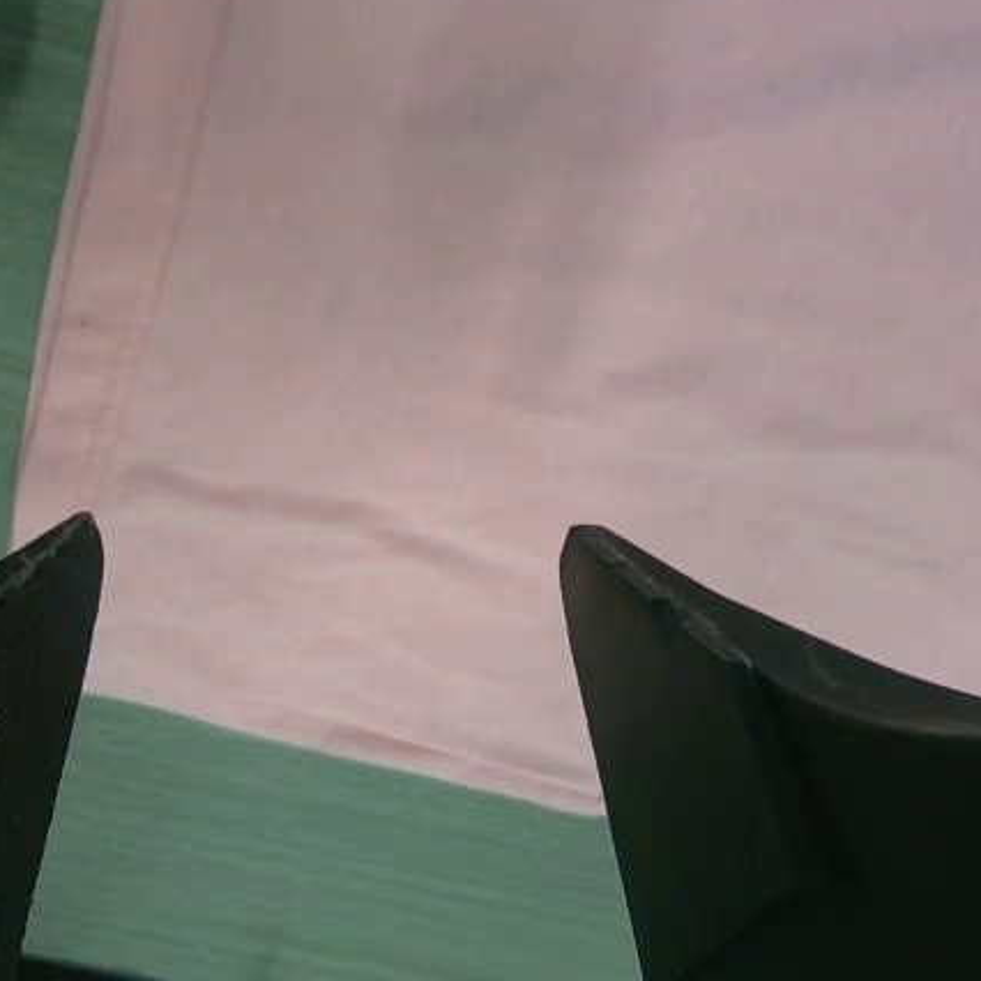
How far sideways must you move the gripper to be aligned with the white cloth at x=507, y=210? Use a full sentence.
Answer: The off-center distance of the white cloth from the gripper centerline is 41mm right.
Is the white cloth still farther away than 180mm along the line the tool tip is pointing? Return a boolean.
Answer: False
